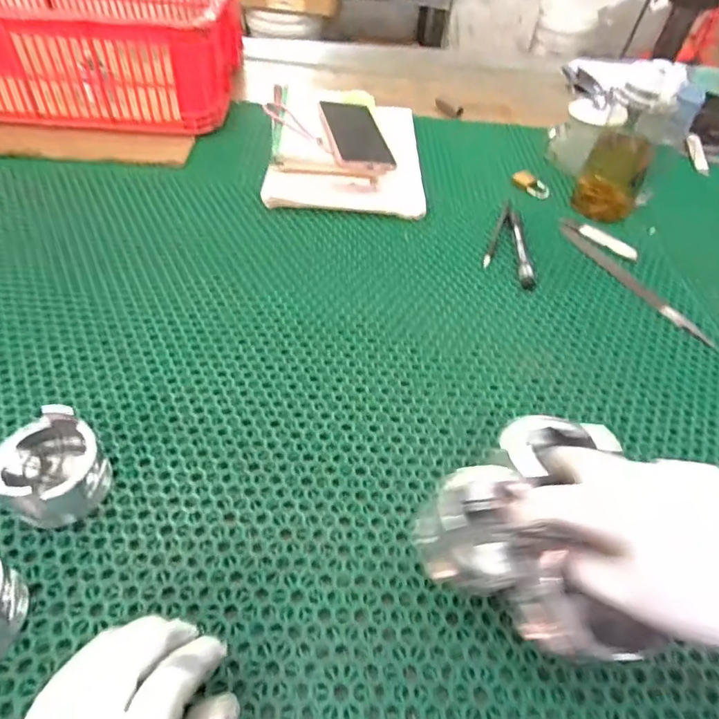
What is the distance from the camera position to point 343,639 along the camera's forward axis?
1.032 feet

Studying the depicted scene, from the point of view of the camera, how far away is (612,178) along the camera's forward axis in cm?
65.9

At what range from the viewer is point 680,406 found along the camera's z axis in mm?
468

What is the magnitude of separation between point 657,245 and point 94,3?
1043mm

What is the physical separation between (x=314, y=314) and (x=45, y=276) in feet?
0.92

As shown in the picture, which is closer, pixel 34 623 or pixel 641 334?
pixel 34 623

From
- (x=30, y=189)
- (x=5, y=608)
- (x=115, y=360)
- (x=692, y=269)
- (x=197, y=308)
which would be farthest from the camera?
(x=692, y=269)

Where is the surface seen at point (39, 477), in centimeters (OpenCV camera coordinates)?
(-22.6, 8.3, 35.4)

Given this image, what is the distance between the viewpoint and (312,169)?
630 millimetres

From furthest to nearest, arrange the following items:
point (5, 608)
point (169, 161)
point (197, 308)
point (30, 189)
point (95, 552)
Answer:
1. point (169, 161)
2. point (30, 189)
3. point (197, 308)
4. point (95, 552)
5. point (5, 608)

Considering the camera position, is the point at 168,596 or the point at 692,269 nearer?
the point at 168,596

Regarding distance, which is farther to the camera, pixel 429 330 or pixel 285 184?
pixel 285 184

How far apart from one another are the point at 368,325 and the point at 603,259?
12.63 inches

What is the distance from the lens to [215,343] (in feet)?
1.56

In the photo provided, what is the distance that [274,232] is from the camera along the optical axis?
1.979 ft

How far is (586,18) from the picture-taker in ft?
7.47

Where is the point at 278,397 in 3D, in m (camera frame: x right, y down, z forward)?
(-0.070, 0.033, 0.437)

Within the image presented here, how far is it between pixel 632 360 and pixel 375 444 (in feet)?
0.94

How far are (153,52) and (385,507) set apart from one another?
654 mm

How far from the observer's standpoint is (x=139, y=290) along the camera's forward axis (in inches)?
20.41

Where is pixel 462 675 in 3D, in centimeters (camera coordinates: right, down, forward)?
(6.3, 19.2, 30.6)

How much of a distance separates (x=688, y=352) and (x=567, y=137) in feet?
1.22

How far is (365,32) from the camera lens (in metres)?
2.26
